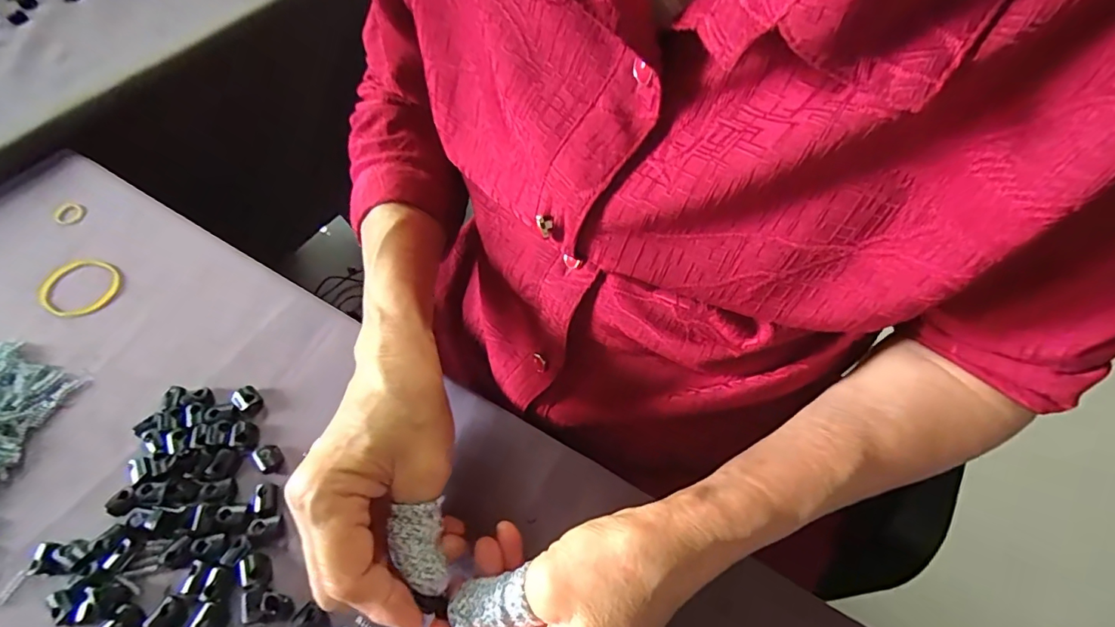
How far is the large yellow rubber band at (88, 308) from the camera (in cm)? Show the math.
Edge pixels: (41, 306), (118, 267)
Physical span ≈ 5.8 cm
Apparent span = √((118 − 41)² + (306 − 267)²) = 86 px
Focal length ≈ 490 px
Depth = focal length × physical span ÷ apparent span = 490 × 5.8 ÷ 86 = 33.0 cm
